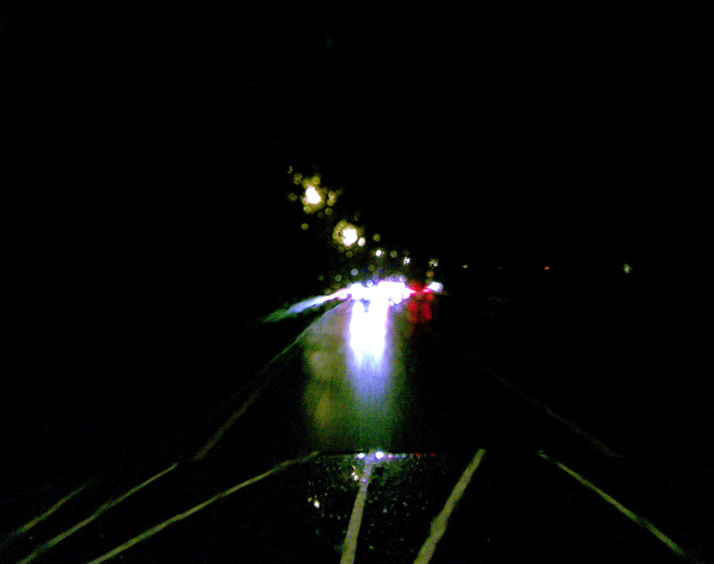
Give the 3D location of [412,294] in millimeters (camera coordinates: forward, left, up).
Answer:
(25796, -4391, -1022)

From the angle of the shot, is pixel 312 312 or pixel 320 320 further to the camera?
pixel 312 312

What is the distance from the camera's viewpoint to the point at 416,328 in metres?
11.3

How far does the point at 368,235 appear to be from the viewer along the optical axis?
42.9 metres

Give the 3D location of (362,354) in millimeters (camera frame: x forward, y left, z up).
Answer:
(7603, -126, -1685)

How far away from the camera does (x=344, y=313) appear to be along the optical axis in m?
18.0

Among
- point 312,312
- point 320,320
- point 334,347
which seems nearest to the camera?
point 334,347

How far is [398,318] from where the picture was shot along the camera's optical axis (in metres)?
14.7

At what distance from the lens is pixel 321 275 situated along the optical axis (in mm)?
75790

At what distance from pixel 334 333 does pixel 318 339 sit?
106 cm

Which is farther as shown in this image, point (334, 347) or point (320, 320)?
point (320, 320)

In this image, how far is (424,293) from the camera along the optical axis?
1007 inches

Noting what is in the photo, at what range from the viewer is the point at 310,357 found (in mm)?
7508

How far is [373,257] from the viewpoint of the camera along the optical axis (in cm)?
6864

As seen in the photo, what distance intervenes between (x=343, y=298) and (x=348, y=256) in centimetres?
1238

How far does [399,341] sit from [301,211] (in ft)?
39.8

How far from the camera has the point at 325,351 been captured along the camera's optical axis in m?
8.04

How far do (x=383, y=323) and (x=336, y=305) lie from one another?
9.73m

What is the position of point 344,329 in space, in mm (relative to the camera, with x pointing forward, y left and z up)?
(11531, 450, -1690)

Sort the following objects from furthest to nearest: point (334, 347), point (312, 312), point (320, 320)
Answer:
point (312, 312) > point (320, 320) > point (334, 347)

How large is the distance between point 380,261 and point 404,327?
2252 inches

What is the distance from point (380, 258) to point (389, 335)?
59.3 m
